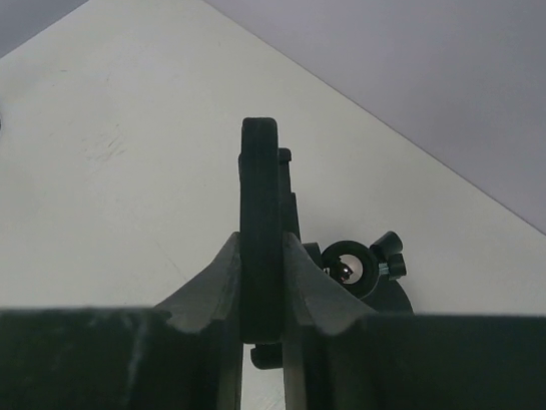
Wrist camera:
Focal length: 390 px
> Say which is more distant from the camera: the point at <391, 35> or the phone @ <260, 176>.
Of the pair the point at <391, 35> and the phone @ <260, 176>, the one farther out is the point at <391, 35>.
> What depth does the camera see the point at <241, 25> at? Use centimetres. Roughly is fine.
The point at <241, 25> lies at roughly 51 cm from the camera.
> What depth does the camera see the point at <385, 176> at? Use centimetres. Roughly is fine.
The depth of the point at <385, 176> is 39 cm.
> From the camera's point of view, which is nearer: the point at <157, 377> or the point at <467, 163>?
Between the point at <467, 163> and the point at <157, 377>, the nearer to the camera turns out to be the point at <157, 377>.
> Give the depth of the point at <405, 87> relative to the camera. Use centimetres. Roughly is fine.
From the viewpoint of this photo, the point at <405, 87> is 35 cm away.
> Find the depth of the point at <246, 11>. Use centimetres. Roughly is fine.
The camera is separated from the point at <246, 11> by 47 cm.
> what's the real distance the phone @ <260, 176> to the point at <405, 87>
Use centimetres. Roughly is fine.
A string stretched from the phone @ <260, 176> to the point at <405, 87> would measure 27 cm.
